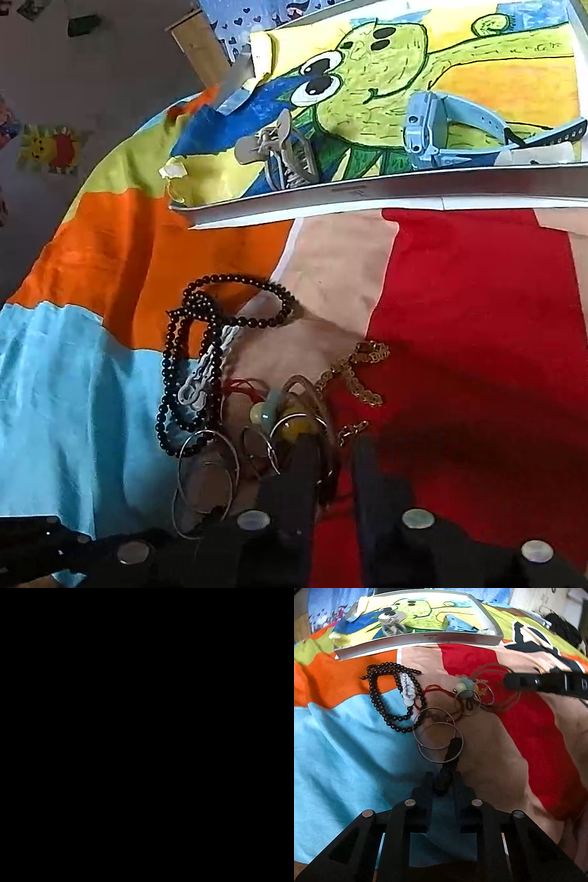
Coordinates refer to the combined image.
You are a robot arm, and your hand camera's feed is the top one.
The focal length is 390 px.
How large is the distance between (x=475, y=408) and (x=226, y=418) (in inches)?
4.89

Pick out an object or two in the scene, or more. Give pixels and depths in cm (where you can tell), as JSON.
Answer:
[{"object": "blue watch", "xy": [440, 122], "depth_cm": 20.7}, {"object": "black bead necklace", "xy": [175, 362]}, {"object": "shallow silver tray", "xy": [402, 194], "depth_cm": 22.5}, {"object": "gold chain", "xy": [358, 380]}]

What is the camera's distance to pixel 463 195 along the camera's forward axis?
206 millimetres

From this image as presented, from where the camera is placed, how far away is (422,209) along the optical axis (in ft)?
0.735

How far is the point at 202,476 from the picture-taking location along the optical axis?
0.611 ft

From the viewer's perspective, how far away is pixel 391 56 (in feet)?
0.964

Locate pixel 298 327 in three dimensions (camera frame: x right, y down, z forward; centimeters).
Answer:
(0.3, 1.9, 22.3)

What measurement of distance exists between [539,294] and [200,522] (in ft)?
0.668

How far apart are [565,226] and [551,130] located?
0.196 feet

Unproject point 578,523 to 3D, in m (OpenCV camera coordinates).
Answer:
(0.096, 0.075, 0.087)

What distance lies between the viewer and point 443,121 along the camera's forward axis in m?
0.212

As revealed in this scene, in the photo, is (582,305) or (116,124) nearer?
(582,305)

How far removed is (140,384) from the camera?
0.249 m

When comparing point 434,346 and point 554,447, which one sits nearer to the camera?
point 554,447

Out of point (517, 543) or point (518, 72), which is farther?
point (518, 72)

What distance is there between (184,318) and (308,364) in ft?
0.343

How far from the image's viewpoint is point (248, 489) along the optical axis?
0.165 meters

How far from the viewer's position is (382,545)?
0.065 m
